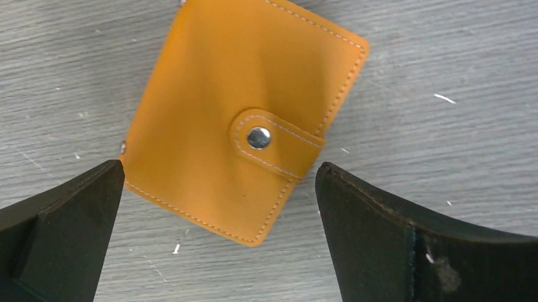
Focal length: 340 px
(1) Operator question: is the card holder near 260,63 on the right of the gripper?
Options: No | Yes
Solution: Yes
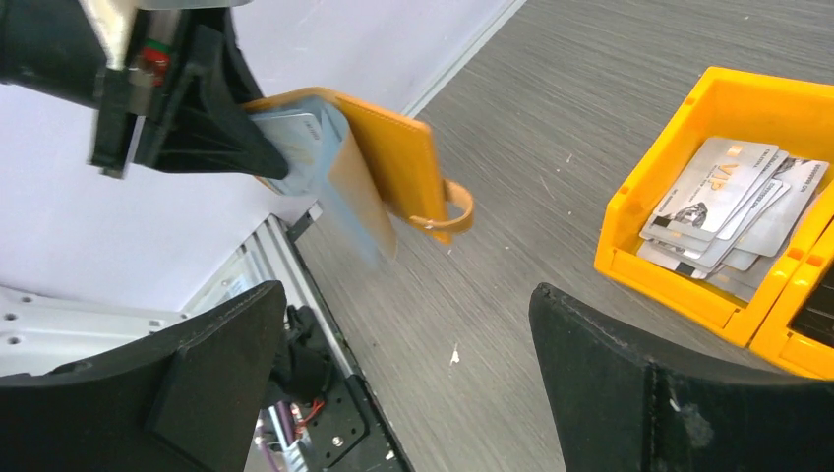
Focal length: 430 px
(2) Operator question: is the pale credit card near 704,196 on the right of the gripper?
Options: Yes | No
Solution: Yes
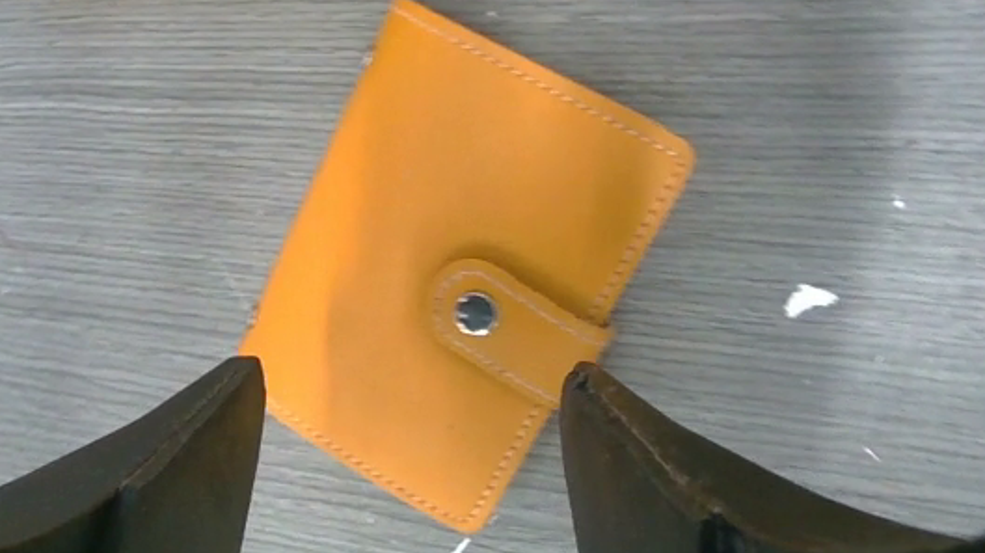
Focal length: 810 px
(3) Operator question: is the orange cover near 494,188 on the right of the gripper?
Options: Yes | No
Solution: Yes
